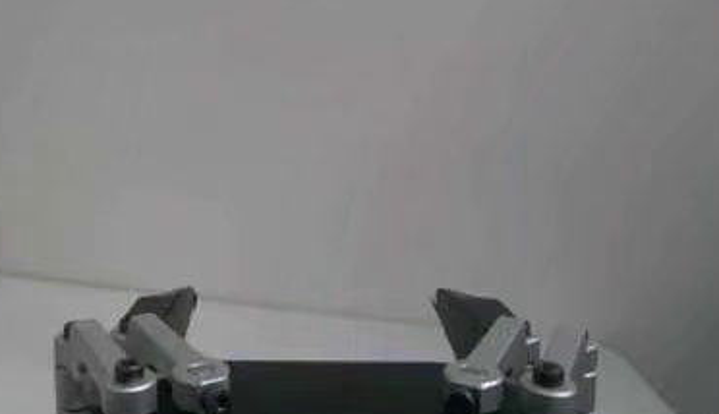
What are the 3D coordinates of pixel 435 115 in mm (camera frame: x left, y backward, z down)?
(-69, -595, -86)

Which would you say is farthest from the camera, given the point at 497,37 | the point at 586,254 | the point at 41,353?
the point at 586,254

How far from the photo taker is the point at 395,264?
634 mm

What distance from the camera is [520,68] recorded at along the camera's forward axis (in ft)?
1.921

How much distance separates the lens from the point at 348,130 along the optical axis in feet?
1.963

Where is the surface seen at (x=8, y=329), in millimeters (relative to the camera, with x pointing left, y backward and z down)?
(301, -521, 106)

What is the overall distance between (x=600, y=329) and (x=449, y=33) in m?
0.322

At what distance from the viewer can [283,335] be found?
1.925 ft

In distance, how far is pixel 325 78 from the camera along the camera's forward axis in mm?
586

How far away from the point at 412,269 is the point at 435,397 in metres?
0.479

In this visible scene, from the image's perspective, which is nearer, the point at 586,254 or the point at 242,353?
the point at 242,353

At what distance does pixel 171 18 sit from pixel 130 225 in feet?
0.691

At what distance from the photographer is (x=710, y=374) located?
0.668m

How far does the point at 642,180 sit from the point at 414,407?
1.731 ft

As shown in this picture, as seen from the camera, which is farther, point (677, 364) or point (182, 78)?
point (677, 364)

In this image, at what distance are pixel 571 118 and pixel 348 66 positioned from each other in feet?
0.684

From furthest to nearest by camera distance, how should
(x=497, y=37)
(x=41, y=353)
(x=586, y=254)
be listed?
1. (x=586, y=254)
2. (x=497, y=37)
3. (x=41, y=353)

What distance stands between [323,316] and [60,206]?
0.949 feet

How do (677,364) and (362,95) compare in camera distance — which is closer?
(362,95)

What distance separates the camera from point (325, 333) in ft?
1.980

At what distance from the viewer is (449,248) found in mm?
630

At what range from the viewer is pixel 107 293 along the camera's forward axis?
0.622m

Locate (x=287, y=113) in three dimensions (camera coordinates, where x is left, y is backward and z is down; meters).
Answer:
(0.070, -0.594, -0.089)
